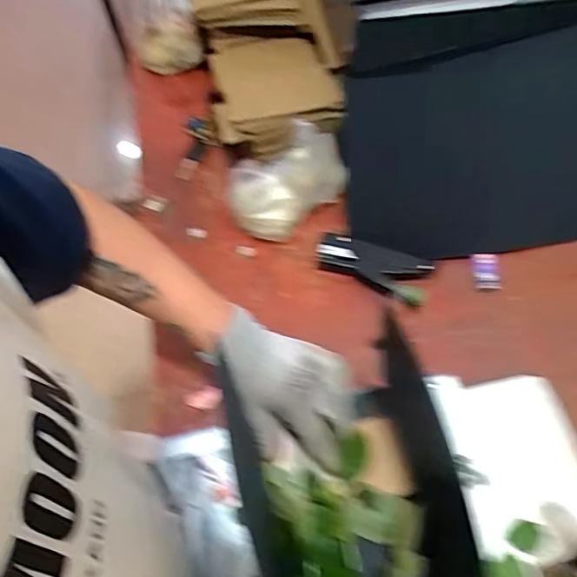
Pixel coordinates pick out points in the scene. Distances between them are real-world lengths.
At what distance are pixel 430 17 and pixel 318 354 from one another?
0.469m

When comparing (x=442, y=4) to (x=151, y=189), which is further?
(x=151, y=189)

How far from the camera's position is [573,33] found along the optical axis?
0.637 m

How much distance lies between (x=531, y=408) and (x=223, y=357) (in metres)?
0.341

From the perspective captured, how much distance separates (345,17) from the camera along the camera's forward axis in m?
0.644

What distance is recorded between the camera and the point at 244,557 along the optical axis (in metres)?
0.507

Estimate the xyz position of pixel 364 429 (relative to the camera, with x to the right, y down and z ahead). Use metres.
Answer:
(0.081, 0.151, 0.544)

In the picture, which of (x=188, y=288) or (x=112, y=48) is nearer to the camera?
(x=188, y=288)

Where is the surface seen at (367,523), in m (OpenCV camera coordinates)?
(0.076, 0.228, 0.492)

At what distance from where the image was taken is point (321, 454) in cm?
47.5

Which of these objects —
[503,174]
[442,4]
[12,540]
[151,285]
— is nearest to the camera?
[12,540]

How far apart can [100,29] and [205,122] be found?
1021 mm

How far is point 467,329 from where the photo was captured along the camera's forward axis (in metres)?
0.629

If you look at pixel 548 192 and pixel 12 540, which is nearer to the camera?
pixel 12 540

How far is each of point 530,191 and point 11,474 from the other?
0.944 m

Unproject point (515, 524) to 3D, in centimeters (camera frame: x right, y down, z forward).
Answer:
(22.1, 22.9, 49.3)

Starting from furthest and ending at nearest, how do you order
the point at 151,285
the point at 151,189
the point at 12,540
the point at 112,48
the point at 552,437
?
the point at 112,48 → the point at 151,189 → the point at 552,437 → the point at 151,285 → the point at 12,540

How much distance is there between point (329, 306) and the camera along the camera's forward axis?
0.657 m

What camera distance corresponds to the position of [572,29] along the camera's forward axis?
24.85 inches

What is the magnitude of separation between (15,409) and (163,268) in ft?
0.745

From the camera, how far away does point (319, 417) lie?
1.546 feet

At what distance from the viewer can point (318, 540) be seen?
1.507 ft

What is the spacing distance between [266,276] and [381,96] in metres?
0.302
